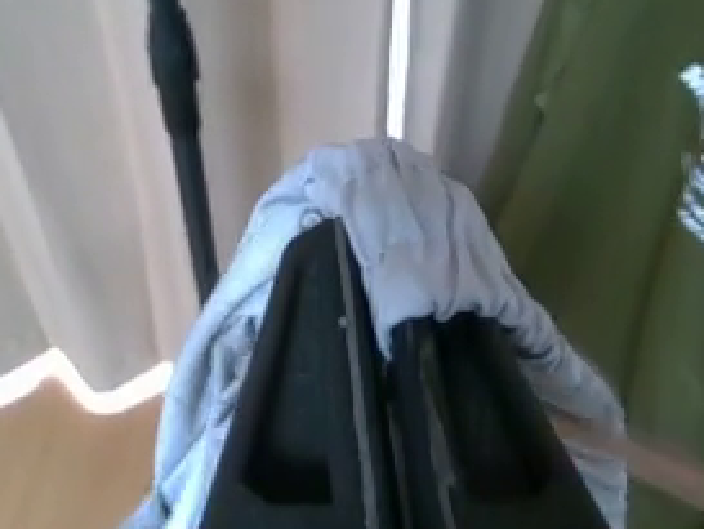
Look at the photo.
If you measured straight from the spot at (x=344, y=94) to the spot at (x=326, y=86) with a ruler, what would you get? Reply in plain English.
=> 1.8 centimetres or so.
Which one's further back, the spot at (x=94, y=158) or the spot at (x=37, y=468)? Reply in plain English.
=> The spot at (x=37, y=468) is farther.
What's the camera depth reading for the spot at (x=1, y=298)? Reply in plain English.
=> Approximately 116.5 centimetres.
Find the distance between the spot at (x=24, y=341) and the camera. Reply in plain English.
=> Estimated at 125.0 centimetres.
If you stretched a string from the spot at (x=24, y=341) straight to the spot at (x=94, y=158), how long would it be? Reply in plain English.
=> roughly 45.2 centimetres
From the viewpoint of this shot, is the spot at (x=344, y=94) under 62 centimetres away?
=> No.
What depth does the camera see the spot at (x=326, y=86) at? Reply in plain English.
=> Close to 78.7 centimetres.
